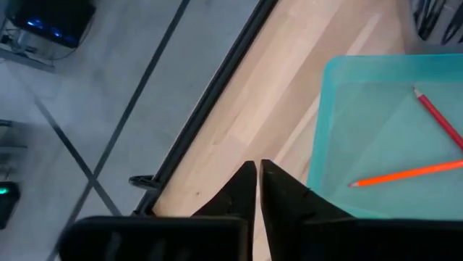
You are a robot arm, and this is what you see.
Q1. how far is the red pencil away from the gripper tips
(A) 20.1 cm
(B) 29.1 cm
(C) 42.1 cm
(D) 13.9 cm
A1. (B) 29.1 cm

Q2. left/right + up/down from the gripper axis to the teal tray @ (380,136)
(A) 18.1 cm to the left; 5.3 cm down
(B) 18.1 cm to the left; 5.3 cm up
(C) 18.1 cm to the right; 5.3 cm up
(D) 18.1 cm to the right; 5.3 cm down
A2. (D) 18.1 cm to the right; 5.3 cm down

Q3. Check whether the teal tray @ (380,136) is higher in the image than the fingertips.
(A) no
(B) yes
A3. (B) yes

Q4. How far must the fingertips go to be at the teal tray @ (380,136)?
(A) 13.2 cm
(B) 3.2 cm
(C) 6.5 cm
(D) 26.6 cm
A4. (D) 26.6 cm

